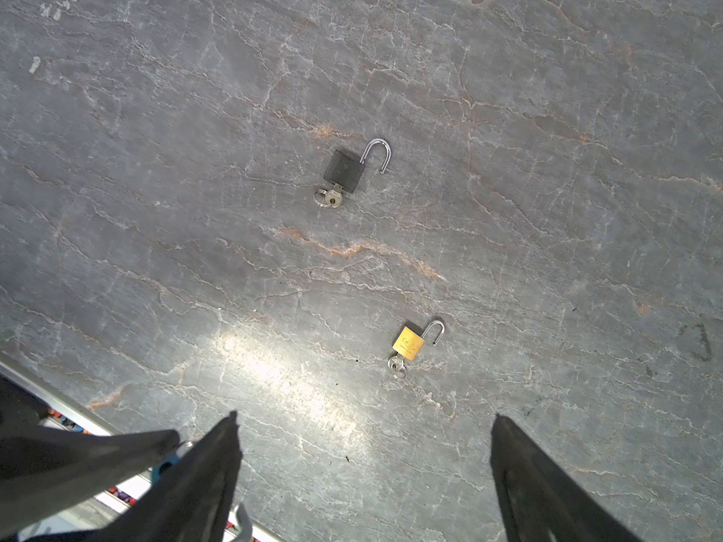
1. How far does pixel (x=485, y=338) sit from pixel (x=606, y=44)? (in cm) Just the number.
31.5
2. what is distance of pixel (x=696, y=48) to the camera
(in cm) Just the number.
31.3
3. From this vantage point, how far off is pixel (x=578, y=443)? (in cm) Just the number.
33.1
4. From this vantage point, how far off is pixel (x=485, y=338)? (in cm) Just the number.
31.8
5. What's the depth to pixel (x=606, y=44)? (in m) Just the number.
0.307
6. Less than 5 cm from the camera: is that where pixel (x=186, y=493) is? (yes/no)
No
